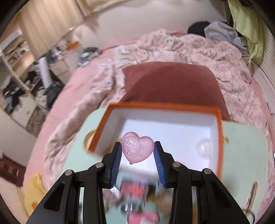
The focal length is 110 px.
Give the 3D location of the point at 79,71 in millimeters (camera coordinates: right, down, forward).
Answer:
(-676, -542, 1040)

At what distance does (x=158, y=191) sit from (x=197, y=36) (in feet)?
3.346

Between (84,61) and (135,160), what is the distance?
4.644 feet

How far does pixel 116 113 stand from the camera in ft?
0.877

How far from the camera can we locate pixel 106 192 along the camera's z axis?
0.559 ft

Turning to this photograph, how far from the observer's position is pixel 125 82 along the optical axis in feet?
1.331

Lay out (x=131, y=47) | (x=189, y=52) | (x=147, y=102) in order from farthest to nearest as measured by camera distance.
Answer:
1. (x=131, y=47)
2. (x=189, y=52)
3. (x=147, y=102)

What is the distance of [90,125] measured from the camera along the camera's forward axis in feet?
1.051

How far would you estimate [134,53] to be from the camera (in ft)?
2.347

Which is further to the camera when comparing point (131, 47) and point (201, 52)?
point (131, 47)

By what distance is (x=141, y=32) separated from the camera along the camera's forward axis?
2.933 feet

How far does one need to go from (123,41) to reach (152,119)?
1220 millimetres

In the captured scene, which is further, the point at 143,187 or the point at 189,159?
the point at 189,159

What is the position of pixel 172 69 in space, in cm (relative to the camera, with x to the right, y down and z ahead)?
(9.3, -12.9, 25.2)

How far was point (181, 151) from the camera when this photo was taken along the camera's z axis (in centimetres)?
19.5

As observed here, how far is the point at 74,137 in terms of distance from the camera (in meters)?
0.405

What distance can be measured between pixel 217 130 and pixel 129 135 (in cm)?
15.8
